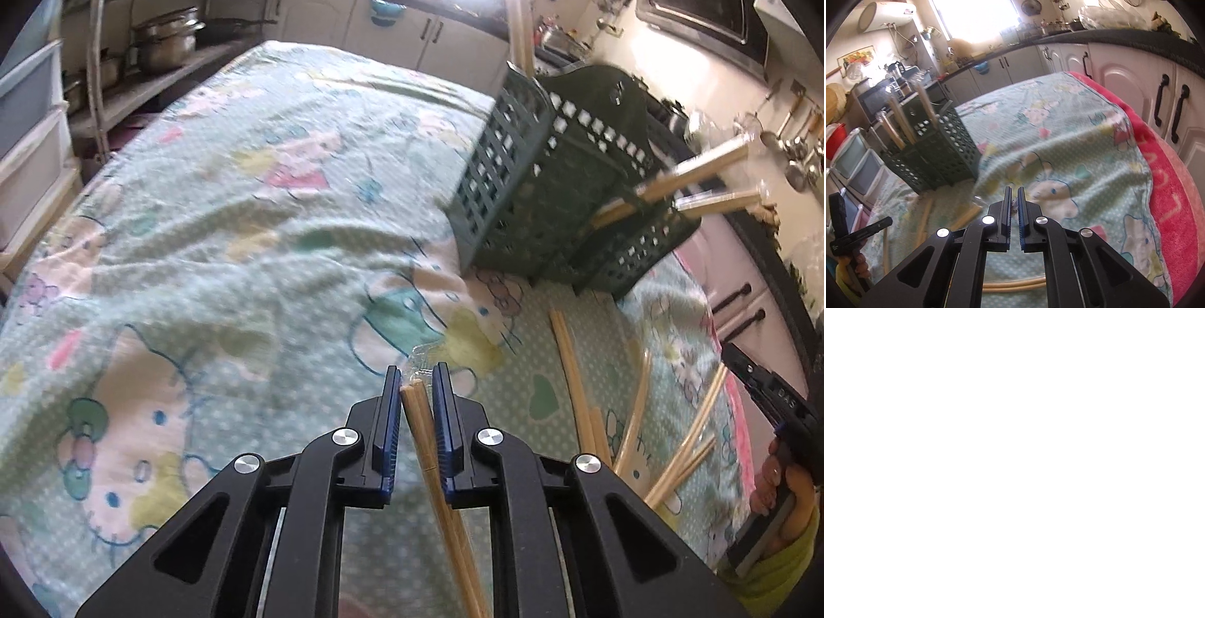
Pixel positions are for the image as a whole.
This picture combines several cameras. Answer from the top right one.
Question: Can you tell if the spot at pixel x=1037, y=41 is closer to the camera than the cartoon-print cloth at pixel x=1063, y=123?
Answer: No

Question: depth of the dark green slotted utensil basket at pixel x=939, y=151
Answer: Estimated at 20.2 centimetres.

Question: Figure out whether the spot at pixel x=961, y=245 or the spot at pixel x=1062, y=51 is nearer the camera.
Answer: It looks like the spot at pixel x=961, y=245 is nearer.

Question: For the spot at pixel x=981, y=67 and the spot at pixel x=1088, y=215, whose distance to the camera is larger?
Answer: The more distant is the spot at pixel x=981, y=67.

